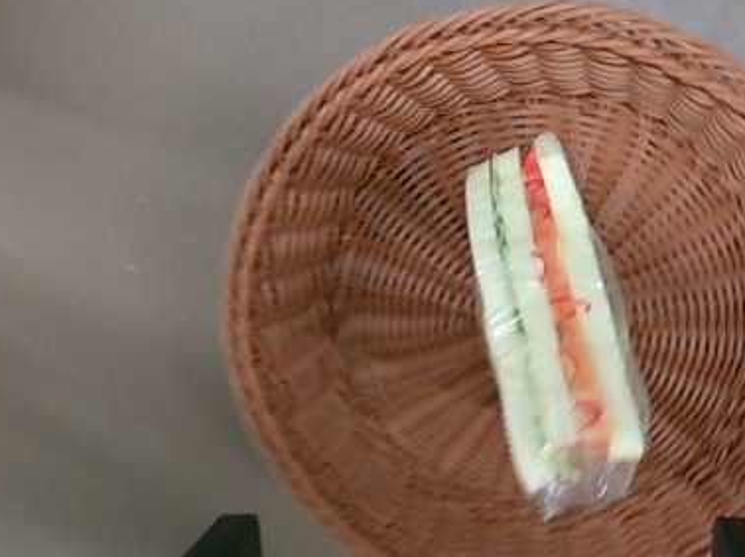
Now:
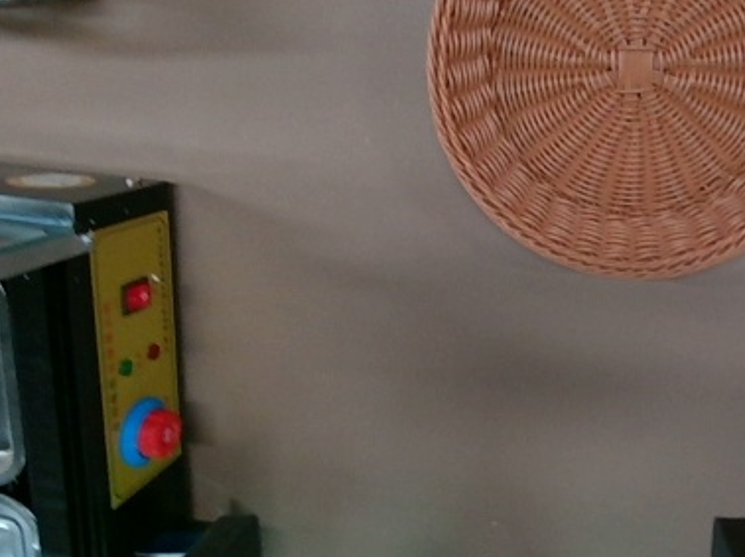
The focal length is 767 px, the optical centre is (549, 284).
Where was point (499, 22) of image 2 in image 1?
[370, 186]
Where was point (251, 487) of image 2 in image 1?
out of view
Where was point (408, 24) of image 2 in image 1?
[239, 132]
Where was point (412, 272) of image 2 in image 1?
[148, 461]
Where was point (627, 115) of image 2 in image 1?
hidden
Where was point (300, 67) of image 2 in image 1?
[54, 131]
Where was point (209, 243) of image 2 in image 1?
out of view
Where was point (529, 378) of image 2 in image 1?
out of view
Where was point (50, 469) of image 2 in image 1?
out of view
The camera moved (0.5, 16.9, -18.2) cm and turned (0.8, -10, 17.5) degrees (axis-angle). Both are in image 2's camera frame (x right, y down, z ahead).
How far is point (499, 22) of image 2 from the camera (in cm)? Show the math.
Match in image 1: (370, 186)
Lens distortion: small
Corrected for the turn = (370, 186) rotated by (-0.8, 10, -17.5) degrees = (486, 236)
Disparity in y = 236 - 22 = 214 px
Pixels from centre = 236 - 284 = -48 px
Depth = (focal length · move down - pixels from centre · move ahead) / disparity = (767 · 16.9 - (-48) · (-18.2)) / 214 = (12962.3 - 873.6) / 214 = 12088.7 / 214 = 56.5 cm
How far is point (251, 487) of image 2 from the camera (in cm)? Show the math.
Match in image 1: out of view, so can't triangulate
Depth by eye ≈ 72.4 cm
